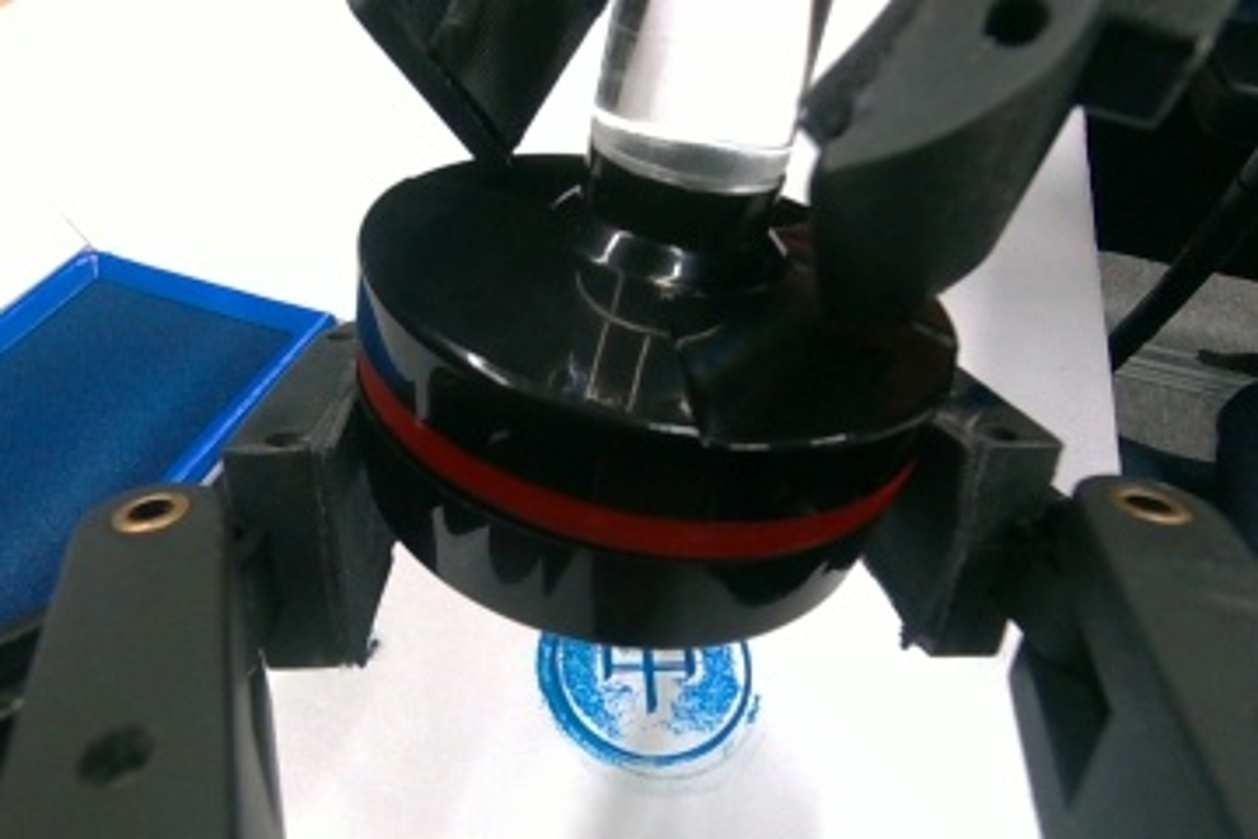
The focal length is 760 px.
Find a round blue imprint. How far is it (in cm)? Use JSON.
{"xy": [655, 707], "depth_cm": 14.4}
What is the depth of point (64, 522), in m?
0.156
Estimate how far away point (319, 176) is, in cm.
27.0
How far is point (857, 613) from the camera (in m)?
0.157
